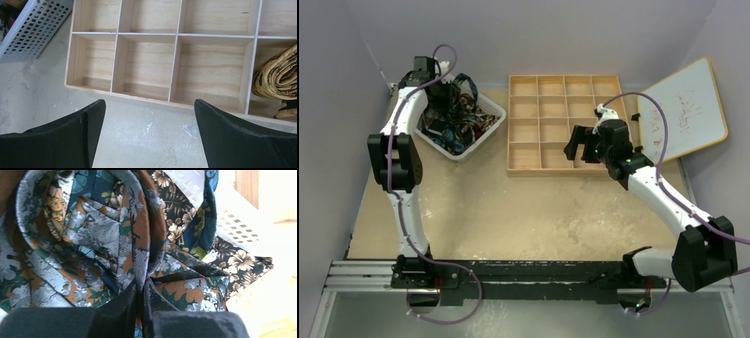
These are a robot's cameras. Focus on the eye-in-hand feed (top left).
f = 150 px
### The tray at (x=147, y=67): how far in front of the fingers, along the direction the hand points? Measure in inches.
5.5 inches

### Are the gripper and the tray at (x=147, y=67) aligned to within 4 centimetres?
No

